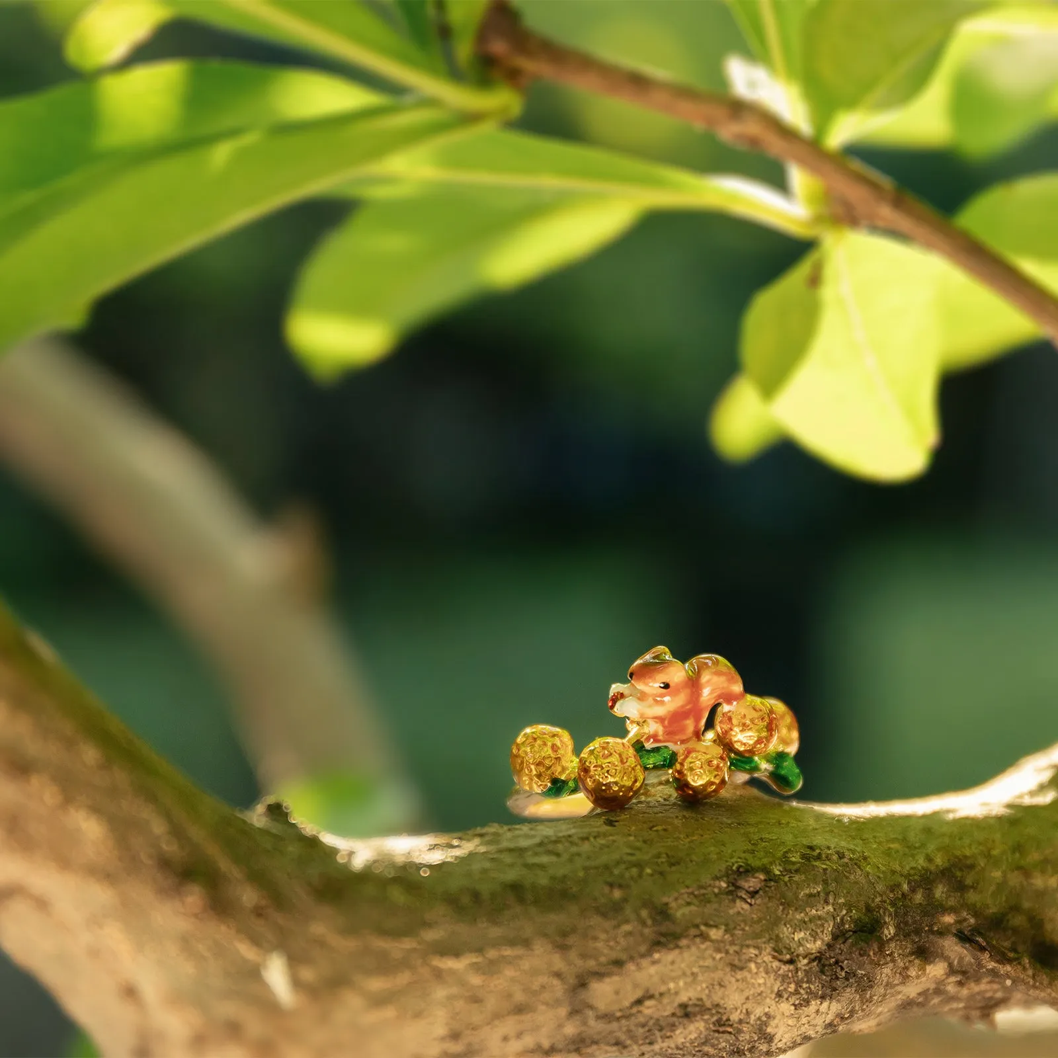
est. length of the squirrel enamel ring:
0.021 m
the squirrel enamel ring distance from viewpoint:
0.128 m
3D distance between the sunlit leaf seen at (x=594, y=177) and the squirrel enamel ring seen at (x=660, y=742):
0.045 m
